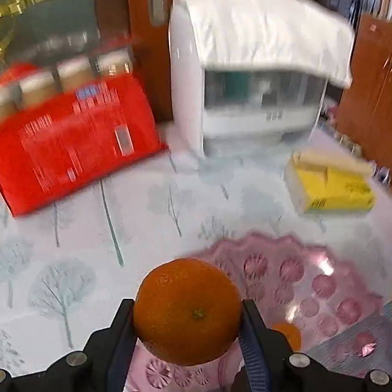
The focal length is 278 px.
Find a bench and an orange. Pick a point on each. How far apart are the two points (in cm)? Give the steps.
Bench: pixel (13, 273), depth ~ 34.6 cm
Orange: pixel (187, 310), depth ~ 9.6 cm
Gap across the image ~ 24.9 cm
Depth gap = 34.6 - 9.6 = 25.0 cm
Total distance = sqrt(gap across the image**2 + depth gap**2) = sqrt(24.9**2 + 25.0**2) = 35.3 cm
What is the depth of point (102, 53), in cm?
36.5
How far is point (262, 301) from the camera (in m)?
0.305
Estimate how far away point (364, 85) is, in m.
1.463
